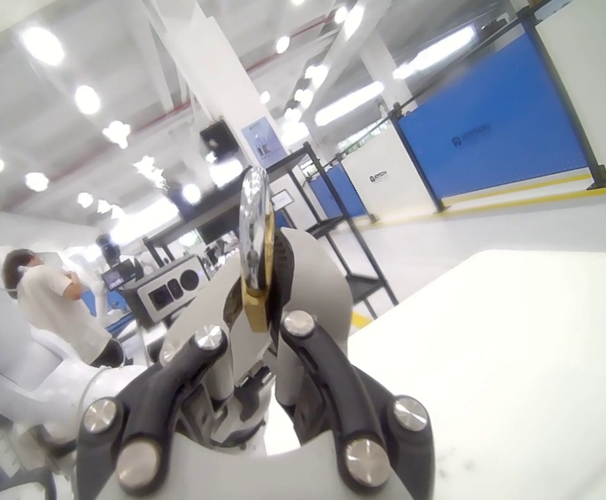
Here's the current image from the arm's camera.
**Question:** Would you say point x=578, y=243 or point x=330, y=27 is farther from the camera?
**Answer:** point x=330, y=27

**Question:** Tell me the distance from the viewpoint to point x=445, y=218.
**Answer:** approximately 9.4 feet

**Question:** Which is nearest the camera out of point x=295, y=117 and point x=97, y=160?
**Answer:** point x=97, y=160

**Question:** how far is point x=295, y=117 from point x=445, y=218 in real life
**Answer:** approximately 15.1 feet

